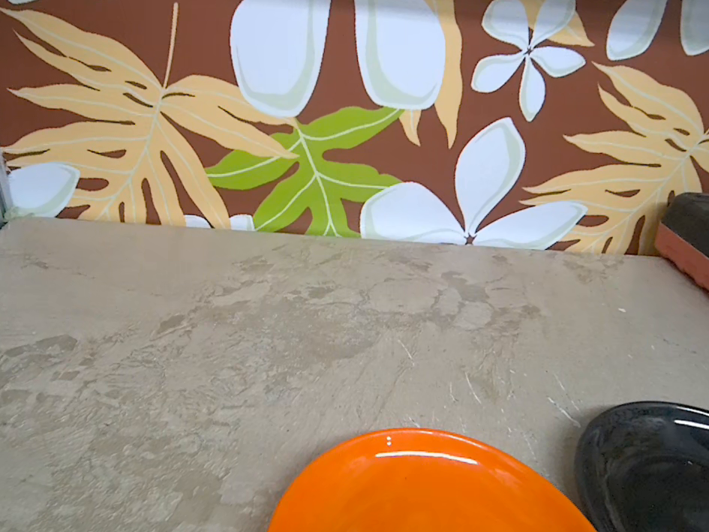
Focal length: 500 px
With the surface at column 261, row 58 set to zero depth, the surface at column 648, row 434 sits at -166 mm.
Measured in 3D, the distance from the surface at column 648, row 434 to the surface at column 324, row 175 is 337 mm.
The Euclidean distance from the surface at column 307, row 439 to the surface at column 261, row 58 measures 315 mm.
